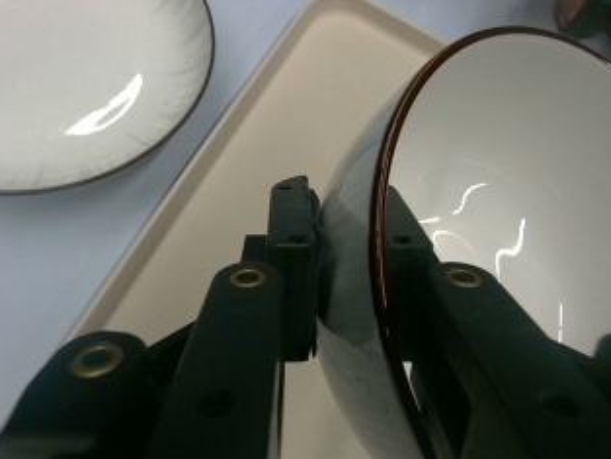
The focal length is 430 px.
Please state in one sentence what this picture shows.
A dark gripper holds the rim of a white bowl with a brown edge over a beige tray, with a pale plate-like dish nearby.

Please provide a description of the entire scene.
A dark gripper with brass-coloured rings at its joints grasps the edge of a glossy white bowl with a brown rim. Beneath it lies a beige tray on a pale, bluish surface. A shallow, light-coloured dish with a dark rim is partly visible at the upper left.

The surface at (403, 387) or the surface at (49, 295), which one's closer? Reply in plain English.
I'd say the surface at (403, 387).

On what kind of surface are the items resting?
A pale, bluish-white surface

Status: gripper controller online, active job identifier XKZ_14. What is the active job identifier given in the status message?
XKZ_14

Which is nearest the camera out of the surface at (570, 122) and the bowl @ (531, 209)? Reply in plain English.
Pretty sure it's the surface at (570, 122).

